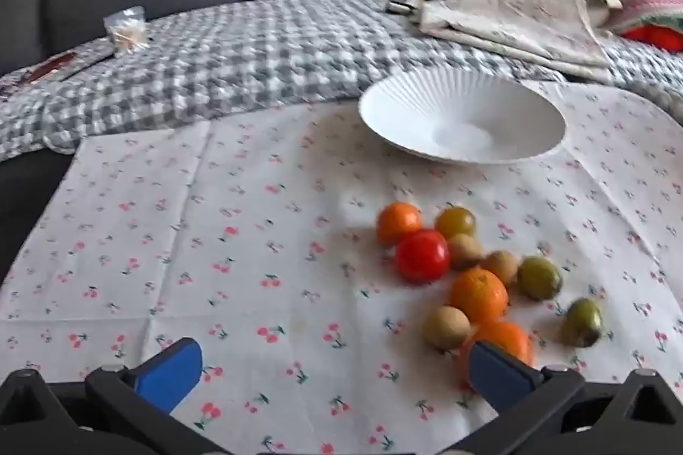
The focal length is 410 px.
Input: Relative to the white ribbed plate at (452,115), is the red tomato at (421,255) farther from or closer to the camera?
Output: Closer
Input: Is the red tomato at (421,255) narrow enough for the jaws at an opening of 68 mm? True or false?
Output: True
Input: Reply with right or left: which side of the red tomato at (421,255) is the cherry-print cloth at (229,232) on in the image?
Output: Left
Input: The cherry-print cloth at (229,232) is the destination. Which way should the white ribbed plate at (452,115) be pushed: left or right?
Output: Left
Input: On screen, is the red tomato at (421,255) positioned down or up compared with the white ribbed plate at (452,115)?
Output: Down
